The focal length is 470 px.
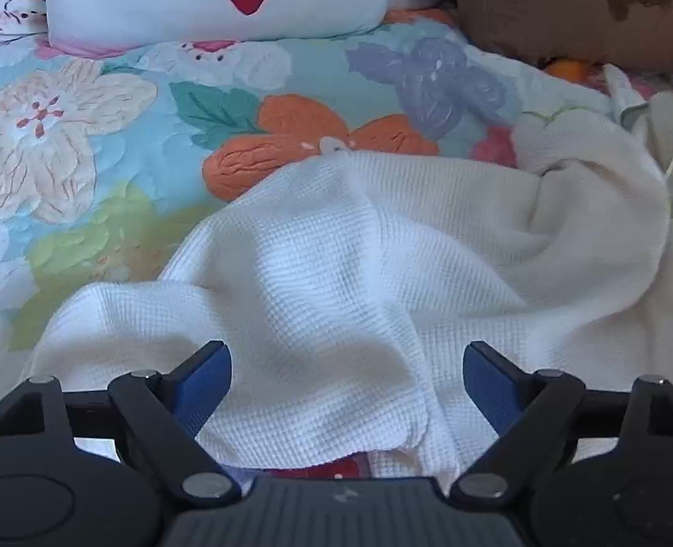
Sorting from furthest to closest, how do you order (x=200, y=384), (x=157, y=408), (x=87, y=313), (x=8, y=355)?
(x=8, y=355) → (x=87, y=313) → (x=200, y=384) → (x=157, y=408)

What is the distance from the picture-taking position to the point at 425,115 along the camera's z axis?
0.333m

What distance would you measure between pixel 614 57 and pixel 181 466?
537 mm

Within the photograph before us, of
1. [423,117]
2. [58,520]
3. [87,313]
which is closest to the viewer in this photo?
[58,520]

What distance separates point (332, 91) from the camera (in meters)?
0.335

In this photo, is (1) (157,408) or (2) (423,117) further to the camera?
(2) (423,117)

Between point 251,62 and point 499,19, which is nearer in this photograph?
point 251,62

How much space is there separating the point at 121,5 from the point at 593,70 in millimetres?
473

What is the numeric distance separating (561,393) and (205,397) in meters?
0.087

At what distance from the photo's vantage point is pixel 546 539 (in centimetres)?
5.1

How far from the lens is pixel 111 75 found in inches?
12.09

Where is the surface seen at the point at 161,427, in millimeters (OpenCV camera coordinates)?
(-31, 28, 76)

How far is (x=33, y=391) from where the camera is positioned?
0.268 feet

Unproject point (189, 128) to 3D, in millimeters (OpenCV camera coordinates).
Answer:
(-97, -95, 289)

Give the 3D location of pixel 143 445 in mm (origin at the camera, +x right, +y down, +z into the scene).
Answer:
(-32, 29, 71)

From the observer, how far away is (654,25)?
36.6 centimetres

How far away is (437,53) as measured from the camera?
1.248 ft

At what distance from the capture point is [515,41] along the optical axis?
0.406 meters

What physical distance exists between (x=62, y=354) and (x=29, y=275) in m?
0.108

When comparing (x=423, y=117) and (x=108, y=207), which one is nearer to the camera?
(x=108, y=207)

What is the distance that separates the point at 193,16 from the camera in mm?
347

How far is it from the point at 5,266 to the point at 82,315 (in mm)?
120

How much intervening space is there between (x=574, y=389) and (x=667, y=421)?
0.023 meters
